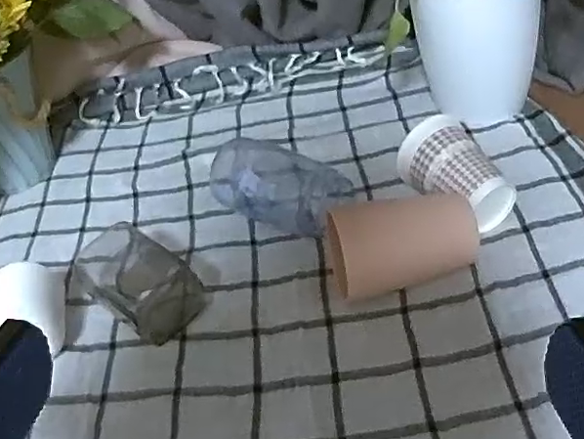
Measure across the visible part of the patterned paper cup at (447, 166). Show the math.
Real size ~ 11.0 cm
Endpoints: (412, 131), (502, 222)
Apparent size = sqrt((502 - 412)**2 + (222 - 131)**2) = 128 px
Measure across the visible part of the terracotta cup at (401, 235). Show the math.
Real size ~ 6.5 cm
Endpoints: (393, 199), (413, 285)
Apparent size = sqrt((413 - 393)**2 + (285 - 199)**2) = 88 px
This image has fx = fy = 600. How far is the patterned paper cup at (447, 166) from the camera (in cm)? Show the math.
Depth = focal length * real size / apparent size = 600 * 11.0 / 128 = 51.6 cm
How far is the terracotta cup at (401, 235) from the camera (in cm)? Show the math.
Depth = focal length * real size / apparent size = 600 * 6.5 / 88 = 44.3 cm
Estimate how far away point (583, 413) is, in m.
0.09
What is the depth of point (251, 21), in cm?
75.7
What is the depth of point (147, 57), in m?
0.80
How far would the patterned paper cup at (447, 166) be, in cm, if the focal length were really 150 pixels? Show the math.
Depth = focal length * real size / apparent size = 150 * 11.0 / 128 = 12.9 cm
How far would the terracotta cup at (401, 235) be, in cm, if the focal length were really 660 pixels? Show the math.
Depth = focal length * real size / apparent size = 660 * 6.5 / 88 = 48.8 cm
